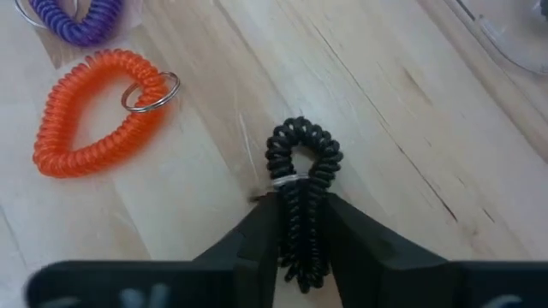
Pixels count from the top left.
Let me know the depth of the black coil at (x=303, y=192). In metres, please.
0.103m
What's the grasp width for the orange keychain at (x=62, y=162), in metres?
0.042m
I'd like the distance from the camera to the purple keychain at (x=86, y=33). In metres, please.
0.115m
How far are the orange keychain at (x=62, y=162) and the black coil at (x=303, y=192) from each other, in metres?
0.093m
